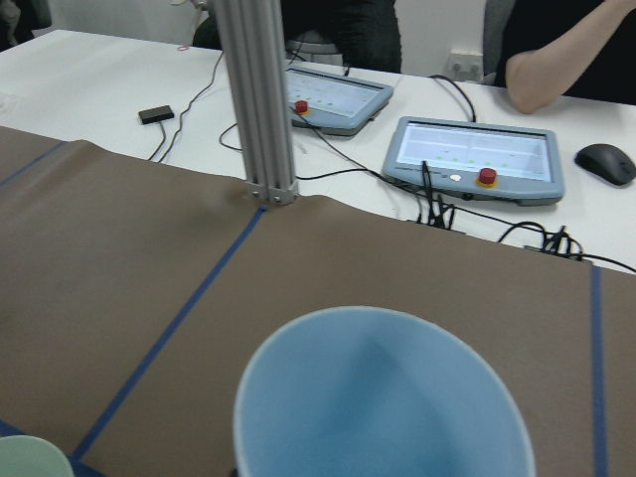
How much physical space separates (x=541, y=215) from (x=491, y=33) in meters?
0.665

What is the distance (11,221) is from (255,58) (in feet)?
1.339

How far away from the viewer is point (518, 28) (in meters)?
1.032

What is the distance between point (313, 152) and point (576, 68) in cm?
55.4

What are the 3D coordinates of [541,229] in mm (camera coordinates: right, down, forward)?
(318, -11, 653)

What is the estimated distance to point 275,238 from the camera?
57.4 centimetres

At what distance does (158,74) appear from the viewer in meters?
1.195

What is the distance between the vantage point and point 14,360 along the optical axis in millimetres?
455

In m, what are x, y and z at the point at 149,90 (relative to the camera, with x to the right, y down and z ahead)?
(-0.413, -0.357, 1.121)

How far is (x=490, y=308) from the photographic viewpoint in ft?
1.579

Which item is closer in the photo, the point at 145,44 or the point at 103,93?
the point at 103,93

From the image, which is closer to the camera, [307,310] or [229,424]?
[229,424]

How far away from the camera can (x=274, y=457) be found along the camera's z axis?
0.560 ft

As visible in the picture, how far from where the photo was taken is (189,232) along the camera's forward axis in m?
0.589

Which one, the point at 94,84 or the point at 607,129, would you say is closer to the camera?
the point at 607,129

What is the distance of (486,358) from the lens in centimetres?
43.8

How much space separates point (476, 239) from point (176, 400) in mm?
384

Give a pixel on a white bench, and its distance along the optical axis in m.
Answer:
(99, 70), 1.225 m
